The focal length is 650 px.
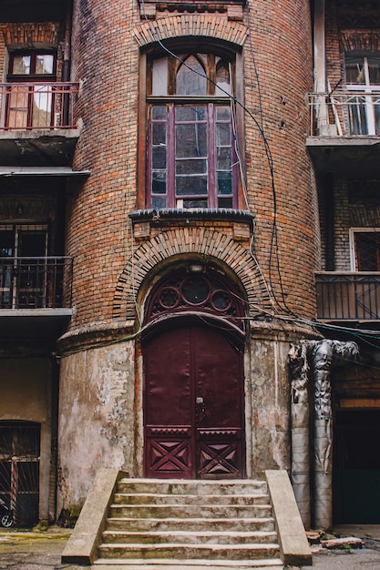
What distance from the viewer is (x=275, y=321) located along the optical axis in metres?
11.1

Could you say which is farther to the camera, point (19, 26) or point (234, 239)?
point (19, 26)

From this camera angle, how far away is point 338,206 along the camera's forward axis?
1375 cm

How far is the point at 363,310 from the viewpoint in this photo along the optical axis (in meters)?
12.5

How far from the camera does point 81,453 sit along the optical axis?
35.9 ft

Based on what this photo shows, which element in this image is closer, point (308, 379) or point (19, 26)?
point (308, 379)

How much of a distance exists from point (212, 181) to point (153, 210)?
4.44 feet

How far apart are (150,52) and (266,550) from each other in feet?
29.6

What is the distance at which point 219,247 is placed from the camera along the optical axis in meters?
11.2

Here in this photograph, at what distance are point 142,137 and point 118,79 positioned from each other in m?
1.23

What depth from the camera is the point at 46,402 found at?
12695 mm

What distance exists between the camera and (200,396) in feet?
35.9

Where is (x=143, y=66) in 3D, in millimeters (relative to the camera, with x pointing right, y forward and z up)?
(-880, 12297, 4149)

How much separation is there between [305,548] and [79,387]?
4895mm

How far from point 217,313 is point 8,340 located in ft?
14.9

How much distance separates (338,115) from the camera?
14094 millimetres

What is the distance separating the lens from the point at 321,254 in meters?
13.4

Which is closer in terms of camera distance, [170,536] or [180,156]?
[170,536]

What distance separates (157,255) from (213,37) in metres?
4.40

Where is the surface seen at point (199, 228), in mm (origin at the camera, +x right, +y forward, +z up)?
(158, 11281, 989)

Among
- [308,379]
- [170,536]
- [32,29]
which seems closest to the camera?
[170,536]

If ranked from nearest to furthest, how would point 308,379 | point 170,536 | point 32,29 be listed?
point 170,536, point 308,379, point 32,29

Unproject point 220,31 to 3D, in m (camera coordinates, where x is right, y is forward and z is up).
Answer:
(0.57, 12.25, 4.79)
